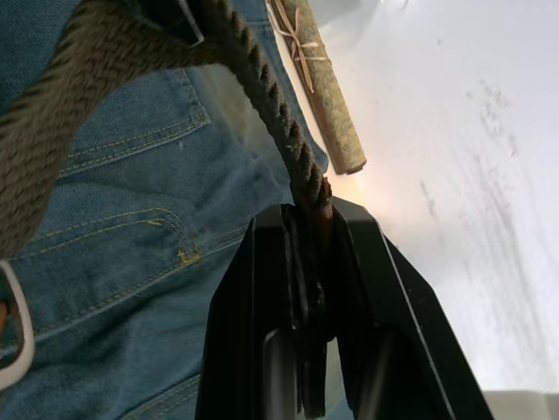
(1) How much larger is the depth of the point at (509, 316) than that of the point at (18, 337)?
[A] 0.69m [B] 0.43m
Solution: B
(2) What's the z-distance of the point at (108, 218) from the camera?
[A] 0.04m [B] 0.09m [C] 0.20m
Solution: C
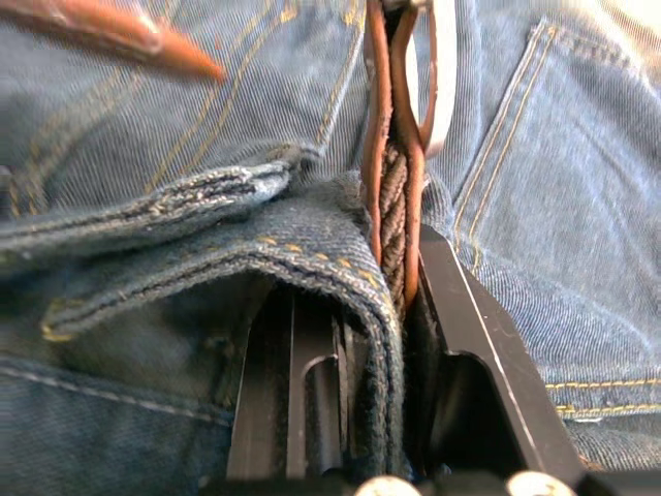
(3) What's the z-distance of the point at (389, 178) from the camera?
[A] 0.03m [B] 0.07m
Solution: B
